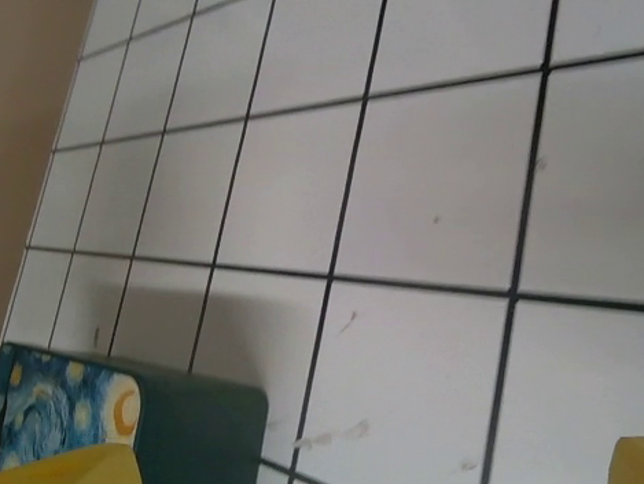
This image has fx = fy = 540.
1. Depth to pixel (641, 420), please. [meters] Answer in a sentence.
From the lens, pixel (641, 420) is about 0.173 meters away.
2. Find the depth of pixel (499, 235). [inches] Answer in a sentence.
In this image, the depth of pixel (499, 235) is roughly 8.9 inches.
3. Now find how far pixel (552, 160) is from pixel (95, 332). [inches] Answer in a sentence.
The direct distance between pixel (95, 332) and pixel (552, 160) works out to 14.0 inches.
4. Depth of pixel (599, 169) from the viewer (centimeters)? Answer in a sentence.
The estimated depth of pixel (599, 169) from the camera is 20.5 centimeters.
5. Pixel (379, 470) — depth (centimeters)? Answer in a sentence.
The depth of pixel (379, 470) is 23.4 centimeters.
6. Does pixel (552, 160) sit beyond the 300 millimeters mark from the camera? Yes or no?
no
